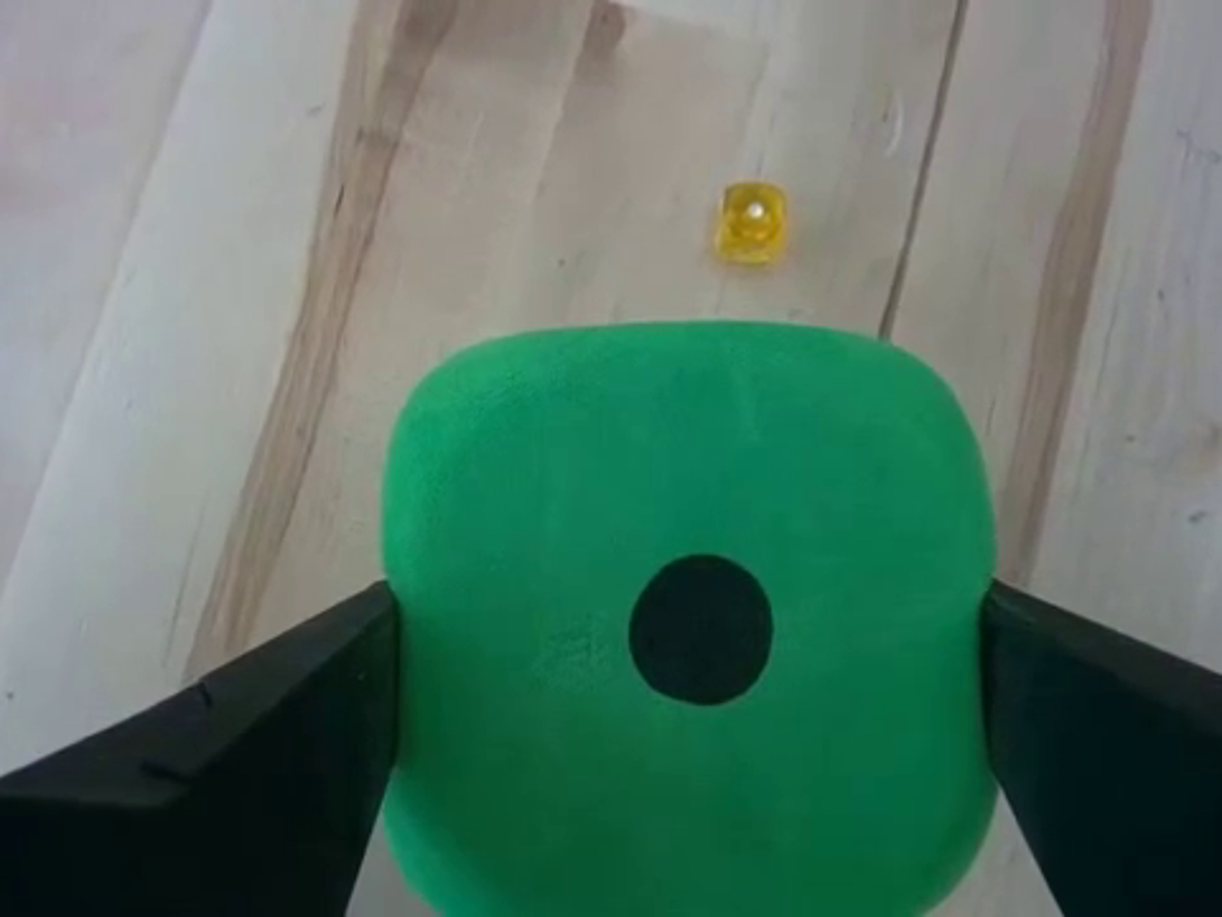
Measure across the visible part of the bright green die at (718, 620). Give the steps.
Actual span ≈ 6.8 cm
Endpoints: (403, 620), (976, 620)
Span in the image = 976 - 403 = 573 px
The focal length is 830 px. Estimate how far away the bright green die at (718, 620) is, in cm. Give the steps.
Depth = focal length × actual span / span in the image = 830 × 6.8 / 573 = 9.8 cm
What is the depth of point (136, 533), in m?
0.181
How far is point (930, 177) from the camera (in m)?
0.193
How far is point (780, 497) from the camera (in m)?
0.098
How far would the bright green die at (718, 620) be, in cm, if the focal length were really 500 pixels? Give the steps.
Depth = focal length × actual span / span in the image = 500 × 6.8 / 573 = 5.9 cm
